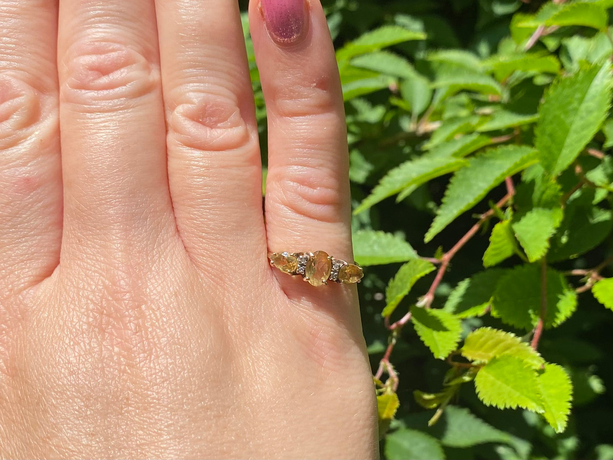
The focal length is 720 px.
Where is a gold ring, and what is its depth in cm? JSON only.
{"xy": [315, 267], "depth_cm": 14.3}
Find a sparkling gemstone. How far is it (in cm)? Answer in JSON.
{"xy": [318, 268], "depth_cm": 14.3}
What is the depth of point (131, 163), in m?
0.144
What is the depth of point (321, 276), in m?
0.143
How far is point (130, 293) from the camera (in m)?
0.138
